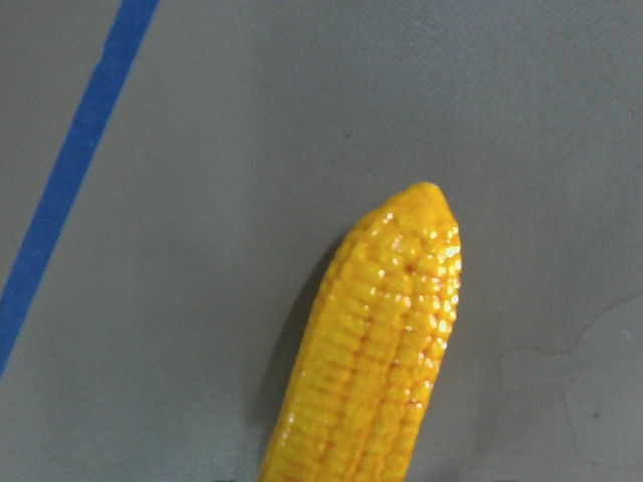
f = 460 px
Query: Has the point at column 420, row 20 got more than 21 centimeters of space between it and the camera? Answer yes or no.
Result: No
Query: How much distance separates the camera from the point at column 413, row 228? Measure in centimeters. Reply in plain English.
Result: In camera coordinates, the point at column 413, row 228 has a depth of 12.0 centimeters.
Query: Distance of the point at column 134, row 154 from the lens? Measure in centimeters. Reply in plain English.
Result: The distance between the lens and the point at column 134, row 154 is 14.5 centimeters.
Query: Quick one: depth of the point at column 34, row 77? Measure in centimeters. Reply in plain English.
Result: From the lens, the point at column 34, row 77 is about 14.1 centimeters away.
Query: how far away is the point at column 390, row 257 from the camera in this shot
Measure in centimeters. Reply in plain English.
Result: The camera sees the point at column 390, row 257 at a depth of 11.8 centimeters.
